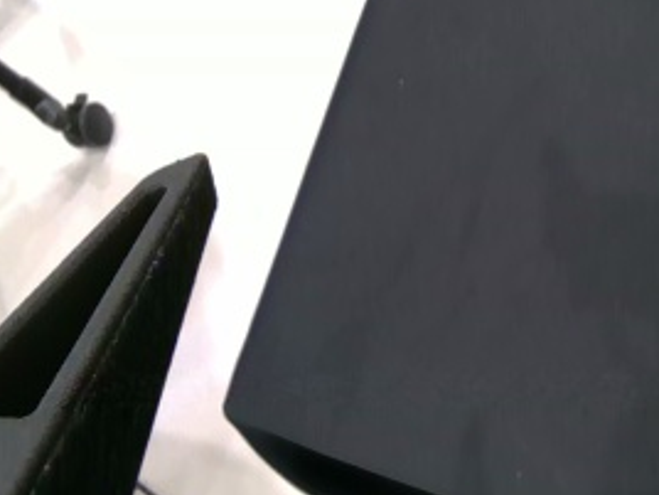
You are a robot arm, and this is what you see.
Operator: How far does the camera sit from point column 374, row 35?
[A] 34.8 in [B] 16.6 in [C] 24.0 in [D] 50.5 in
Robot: B
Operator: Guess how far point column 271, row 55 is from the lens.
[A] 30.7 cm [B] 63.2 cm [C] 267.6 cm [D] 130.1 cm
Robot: D
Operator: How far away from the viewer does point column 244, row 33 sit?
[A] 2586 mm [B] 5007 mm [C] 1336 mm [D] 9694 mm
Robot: C
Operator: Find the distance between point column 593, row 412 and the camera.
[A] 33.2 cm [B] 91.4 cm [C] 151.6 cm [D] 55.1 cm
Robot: A
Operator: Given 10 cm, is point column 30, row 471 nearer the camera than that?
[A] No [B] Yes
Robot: B
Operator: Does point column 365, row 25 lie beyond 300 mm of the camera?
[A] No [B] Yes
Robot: B
